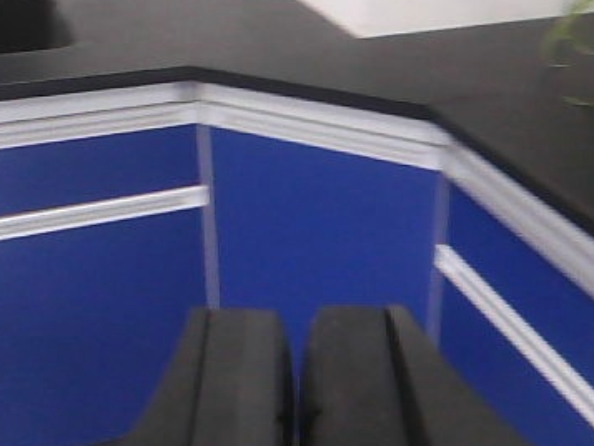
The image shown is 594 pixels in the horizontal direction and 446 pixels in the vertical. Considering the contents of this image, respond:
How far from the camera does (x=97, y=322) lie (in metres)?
1.297

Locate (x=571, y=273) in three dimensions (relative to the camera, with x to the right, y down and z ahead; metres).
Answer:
(0.273, 0.050, 0.829)

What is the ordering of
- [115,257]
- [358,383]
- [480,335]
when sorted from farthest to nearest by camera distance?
[115,257] → [480,335] → [358,383]

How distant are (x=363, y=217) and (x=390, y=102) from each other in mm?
181

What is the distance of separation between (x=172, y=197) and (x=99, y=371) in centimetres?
31.7

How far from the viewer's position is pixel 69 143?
1155 millimetres

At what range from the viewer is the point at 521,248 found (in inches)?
35.91

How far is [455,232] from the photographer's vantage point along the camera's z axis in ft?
3.454

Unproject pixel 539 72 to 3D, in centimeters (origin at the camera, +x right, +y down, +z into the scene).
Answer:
(33.2, -20.6, 111.0)

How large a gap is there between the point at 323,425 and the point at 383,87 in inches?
39.22

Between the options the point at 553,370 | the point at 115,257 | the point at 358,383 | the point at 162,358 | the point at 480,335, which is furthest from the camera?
the point at 162,358

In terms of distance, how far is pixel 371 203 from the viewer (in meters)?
1.124

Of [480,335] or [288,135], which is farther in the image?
[288,135]

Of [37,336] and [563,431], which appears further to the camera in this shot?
[37,336]

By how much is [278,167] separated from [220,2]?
0.426 meters

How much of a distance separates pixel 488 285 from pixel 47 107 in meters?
0.631

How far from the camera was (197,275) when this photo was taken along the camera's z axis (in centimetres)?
131.6

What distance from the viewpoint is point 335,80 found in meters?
1.088

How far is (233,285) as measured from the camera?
4.304 feet

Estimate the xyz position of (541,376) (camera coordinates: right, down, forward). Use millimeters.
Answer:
(268, 168, 923)

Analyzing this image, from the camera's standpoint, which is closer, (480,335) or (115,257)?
(480,335)

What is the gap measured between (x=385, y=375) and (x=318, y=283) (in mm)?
1130

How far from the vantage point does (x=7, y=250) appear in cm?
119.7
